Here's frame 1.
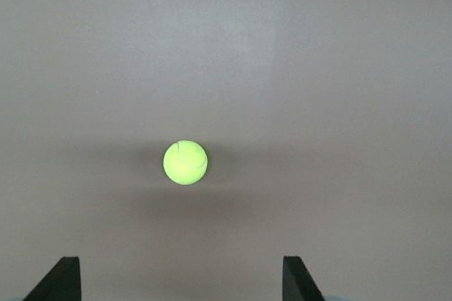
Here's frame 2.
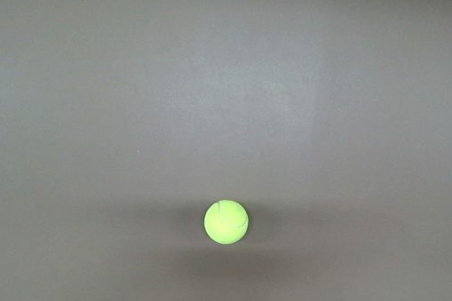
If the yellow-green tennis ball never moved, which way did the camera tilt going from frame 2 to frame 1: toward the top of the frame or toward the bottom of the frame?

toward the bottom of the frame

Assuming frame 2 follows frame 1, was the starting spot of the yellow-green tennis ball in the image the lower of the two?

no

